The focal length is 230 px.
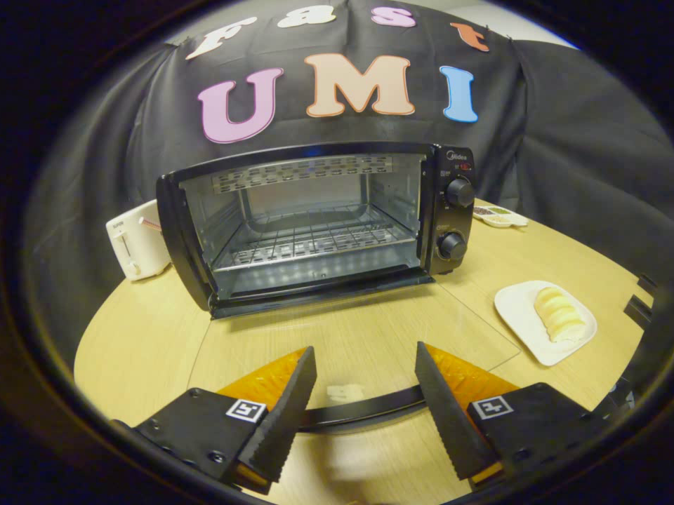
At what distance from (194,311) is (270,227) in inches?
8.41

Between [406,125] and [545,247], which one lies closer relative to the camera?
[545,247]

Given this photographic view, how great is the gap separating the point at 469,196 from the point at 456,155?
0.055 meters

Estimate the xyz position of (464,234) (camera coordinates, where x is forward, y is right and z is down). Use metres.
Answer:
(0.260, 0.161, -0.028)

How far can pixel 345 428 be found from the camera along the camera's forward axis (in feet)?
0.401

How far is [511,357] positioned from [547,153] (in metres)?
1.051

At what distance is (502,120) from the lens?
23.48 inches

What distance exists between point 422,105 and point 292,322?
799 millimetres

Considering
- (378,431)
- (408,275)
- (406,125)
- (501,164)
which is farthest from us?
(501,164)

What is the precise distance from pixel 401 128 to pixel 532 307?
68.5 centimetres

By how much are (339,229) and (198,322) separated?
0.278 m

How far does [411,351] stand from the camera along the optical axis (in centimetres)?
19.3

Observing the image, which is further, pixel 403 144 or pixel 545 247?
pixel 545 247

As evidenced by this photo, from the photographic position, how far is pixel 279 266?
26.6 centimetres

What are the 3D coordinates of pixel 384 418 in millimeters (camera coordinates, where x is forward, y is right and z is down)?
(130, 31, 148)

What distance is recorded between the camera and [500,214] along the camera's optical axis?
0.499 meters

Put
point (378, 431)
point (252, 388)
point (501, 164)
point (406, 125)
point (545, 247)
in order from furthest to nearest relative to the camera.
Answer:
1. point (501, 164)
2. point (406, 125)
3. point (545, 247)
4. point (378, 431)
5. point (252, 388)

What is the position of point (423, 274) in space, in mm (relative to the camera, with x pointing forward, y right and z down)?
(268, 107, 31)

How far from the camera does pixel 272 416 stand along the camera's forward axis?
64mm

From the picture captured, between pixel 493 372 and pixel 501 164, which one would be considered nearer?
pixel 493 372

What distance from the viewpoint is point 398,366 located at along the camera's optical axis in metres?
0.179

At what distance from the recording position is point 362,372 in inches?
7.05

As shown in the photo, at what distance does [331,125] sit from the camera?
593 mm
